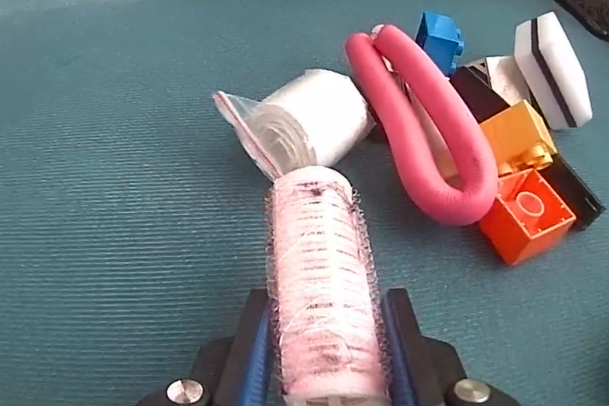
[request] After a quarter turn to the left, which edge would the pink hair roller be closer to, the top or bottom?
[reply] Top
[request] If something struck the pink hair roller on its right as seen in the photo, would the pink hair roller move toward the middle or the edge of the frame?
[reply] The middle
